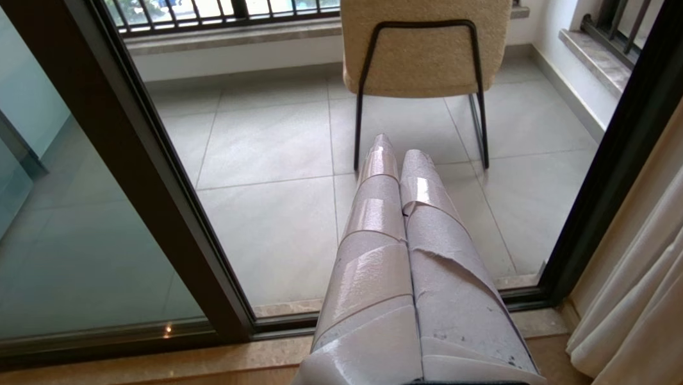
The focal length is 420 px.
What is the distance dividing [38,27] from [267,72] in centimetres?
177.1

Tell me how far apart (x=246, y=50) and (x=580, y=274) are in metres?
1.866

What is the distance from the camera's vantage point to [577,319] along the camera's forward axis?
111.2cm

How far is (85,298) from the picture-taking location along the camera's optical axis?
3.493 feet

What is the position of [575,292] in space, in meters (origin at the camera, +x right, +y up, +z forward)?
(0.649, -0.278, 1.115)

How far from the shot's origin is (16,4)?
558 mm

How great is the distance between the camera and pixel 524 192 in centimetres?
160.6

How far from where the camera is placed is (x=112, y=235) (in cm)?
90.0

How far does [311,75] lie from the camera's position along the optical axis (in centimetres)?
231.1

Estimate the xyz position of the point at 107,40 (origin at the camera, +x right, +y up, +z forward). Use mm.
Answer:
(-349, 228, 643)

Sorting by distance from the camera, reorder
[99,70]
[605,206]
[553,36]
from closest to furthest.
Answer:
[99,70], [605,206], [553,36]

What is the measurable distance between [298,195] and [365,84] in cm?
51.2

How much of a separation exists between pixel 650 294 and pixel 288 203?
47.87 inches

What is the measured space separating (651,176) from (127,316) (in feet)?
4.212

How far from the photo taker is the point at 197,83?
2.317 meters

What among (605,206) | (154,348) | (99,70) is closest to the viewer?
(99,70)

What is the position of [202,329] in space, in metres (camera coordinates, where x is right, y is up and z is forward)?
(-0.394, -0.389, 1.183)

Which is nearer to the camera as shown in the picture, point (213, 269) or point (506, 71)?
point (213, 269)

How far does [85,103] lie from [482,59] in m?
1.186

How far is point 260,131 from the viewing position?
2003 mm

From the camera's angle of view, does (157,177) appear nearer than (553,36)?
Yes

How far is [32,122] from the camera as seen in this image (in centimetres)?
68.9

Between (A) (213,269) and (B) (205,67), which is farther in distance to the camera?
(B) (205,67)
